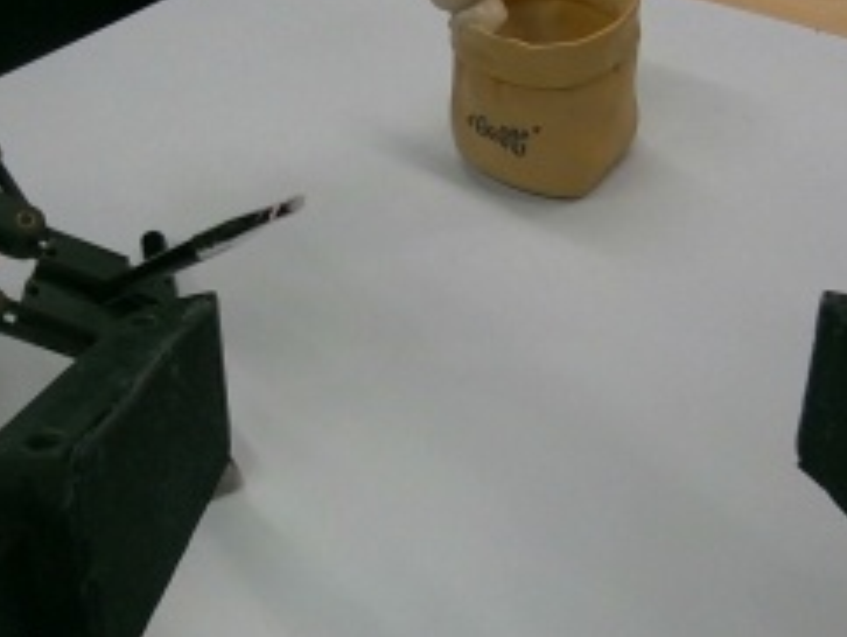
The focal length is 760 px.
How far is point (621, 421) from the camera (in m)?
0.256
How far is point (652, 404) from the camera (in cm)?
25.9
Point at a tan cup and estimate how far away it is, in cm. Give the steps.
Pixel: (544, 71)
Endpoints: (453, 82), (631, 82)
Apparent span = 631 - 453 = 178 px
Physical span ≈ 7.4 cm
Depth = focal length * physical span / apparent span = 760 * 7.4 / 178 = 31.6 cm
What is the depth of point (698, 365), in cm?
26.6
